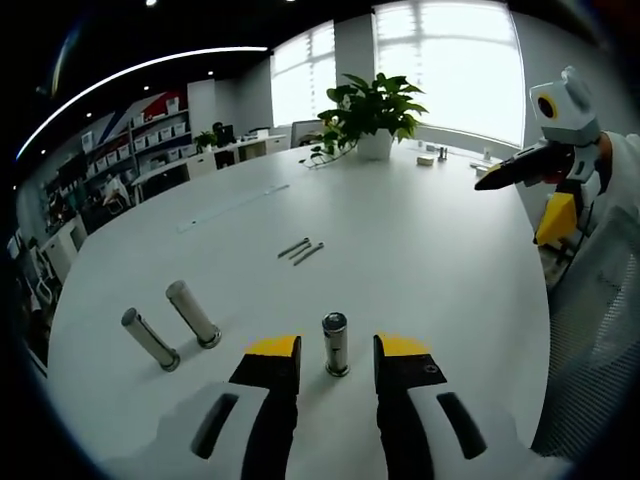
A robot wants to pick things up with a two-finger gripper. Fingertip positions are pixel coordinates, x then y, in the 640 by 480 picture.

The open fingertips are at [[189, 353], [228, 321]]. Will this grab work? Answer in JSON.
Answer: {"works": false, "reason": "misses"}

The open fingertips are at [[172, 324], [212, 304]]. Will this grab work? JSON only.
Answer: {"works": true}

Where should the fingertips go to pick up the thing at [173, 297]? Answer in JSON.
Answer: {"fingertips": [[174, 329], [210, 301]]}

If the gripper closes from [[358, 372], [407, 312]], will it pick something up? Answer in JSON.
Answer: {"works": false, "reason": "slips"}

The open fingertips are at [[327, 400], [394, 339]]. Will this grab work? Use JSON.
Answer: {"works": false, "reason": "slips"}

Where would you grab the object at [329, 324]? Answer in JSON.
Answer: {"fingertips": [[308, 350], [363, 346]]}

